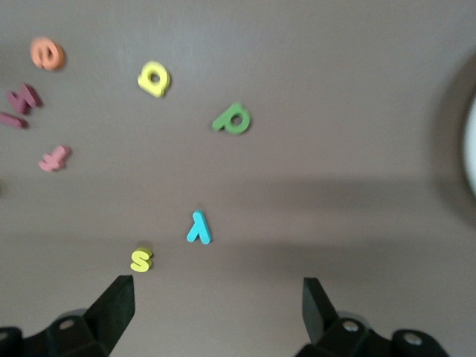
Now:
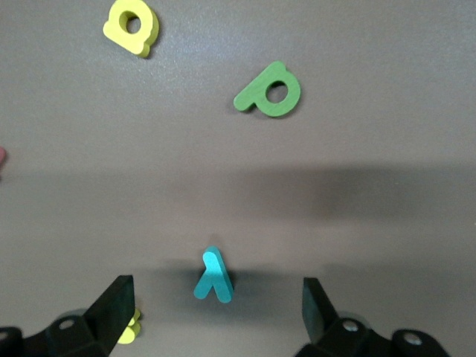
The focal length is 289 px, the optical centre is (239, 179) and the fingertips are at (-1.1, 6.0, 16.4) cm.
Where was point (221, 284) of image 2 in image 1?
[204, 232]
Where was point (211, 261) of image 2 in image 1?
[198, 218]
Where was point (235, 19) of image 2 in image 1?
[213, 77]
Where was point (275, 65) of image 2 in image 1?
[235, 105]
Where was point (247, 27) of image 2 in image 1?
[220, 81]
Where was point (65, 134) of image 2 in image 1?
[109, 140]
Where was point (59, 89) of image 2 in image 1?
[108, 114]
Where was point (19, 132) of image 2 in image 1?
[80, 137]
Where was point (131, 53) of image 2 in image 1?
[152, 95]
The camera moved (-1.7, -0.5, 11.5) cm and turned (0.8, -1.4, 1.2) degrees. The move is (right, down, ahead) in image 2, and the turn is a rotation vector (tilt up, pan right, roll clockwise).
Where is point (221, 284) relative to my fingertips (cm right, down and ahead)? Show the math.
Match in image 1: (204, 232)
Lens distortion: small
Corrected for the turn = (204, 232) rotated by (-0.8, 1.4, -1.2) degrees = (212, 237)
Disparity in y = 237 - 284 = -47 px
Pixels from centre = 237 - 179 = 58 px
Depth = (focal length * move down - pixels from centre * move ahead) / disparity = (289 * (-0.5) - 58 * 11.5) / (-47) = (-144.5 - 667) / (-47) = -811.5 / (-47) = 17.3 cm
Right of the camera = (x - centre x) * depth / focal length = (221 - 239) * 17.3 / 289 = -1.1 cm
Down from the camera = (y - centre y) * depth / focal length = (284 - 179) * 17.3 / 289 = 6.3 cm
Offset = (right, down, depth) - fingertips = (-1.1, 6.3, 17.3) - (-1.1, 6.0, 16.4) = (0.0, 0.3, 0.9) cm
Between the fingers? maybe
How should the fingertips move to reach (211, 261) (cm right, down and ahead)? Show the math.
Match in image 1: (198, 218)
Lens distortion: small
Corrected for the turn = (198, 218) rotated by (-0.8, 1.4, -1.2) degrees = (206, 223)
Disparity in y = 223 - 261 = -38 px
Pixels from centre = 223 - 179 = 44 px
Depth = (focal length * move down - pixels from centre * move ahead) / disparity = (289 * (-0.5) - 44 * 11.5) / (-38) = (-144.5 - 506) / (-38) = -650.5 / (-38) = 17.1 cm
Right of the camera = (x - centre x) * depth / focal length = (211 - 239) * 17.1 / 289 = -1.7 cm
Down from the camera = (y - centre y) * depth / focal length = (261 - 179) * 17.1 / 289 = 4.9 cm
Offset = (right, down, depth) - fingertips = (-1.7, 4.9, 17.1) - (-1.1, 6.0, 16.4) = (-0.6, -1.1, 0.7) cm
Between the fingers? maybe
